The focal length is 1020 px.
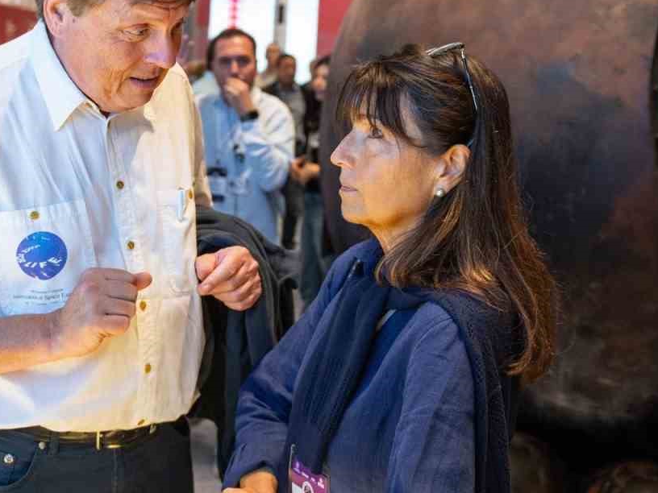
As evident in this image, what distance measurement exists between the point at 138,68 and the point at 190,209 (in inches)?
11.9

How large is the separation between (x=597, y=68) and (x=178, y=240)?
130 cm

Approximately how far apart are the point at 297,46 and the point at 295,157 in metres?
2.78

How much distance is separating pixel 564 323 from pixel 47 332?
1.54 meters

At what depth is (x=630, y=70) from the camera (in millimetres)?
2513

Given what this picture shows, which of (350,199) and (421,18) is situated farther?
(421,18)

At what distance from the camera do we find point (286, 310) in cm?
201

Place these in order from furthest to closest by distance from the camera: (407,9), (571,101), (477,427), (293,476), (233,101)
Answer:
(233,101)
(407,9)
(571,101)
(293,476)
(477,427)

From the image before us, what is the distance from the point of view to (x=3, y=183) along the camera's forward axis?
153 centimetres

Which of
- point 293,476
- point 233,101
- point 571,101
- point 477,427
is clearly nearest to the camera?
point 477,427

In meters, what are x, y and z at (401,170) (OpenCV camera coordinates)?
(0.10, -0.11, 1.42)

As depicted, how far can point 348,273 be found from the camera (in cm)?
156

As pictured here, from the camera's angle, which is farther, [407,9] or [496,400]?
[407,9]

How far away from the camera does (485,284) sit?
137cm

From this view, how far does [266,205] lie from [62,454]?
11.2ft

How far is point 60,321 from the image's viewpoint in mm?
1485

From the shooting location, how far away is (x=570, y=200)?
2572 millimetres

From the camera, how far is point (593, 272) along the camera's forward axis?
2579 mm

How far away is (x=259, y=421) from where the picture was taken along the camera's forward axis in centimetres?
162

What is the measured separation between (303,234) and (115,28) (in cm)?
473

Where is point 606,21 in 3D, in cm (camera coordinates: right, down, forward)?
(69, -56, 255)

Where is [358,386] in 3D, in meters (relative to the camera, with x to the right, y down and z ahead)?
(0.04, 0.19, 1.42)

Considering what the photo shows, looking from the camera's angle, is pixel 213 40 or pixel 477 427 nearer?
pixel 477 427
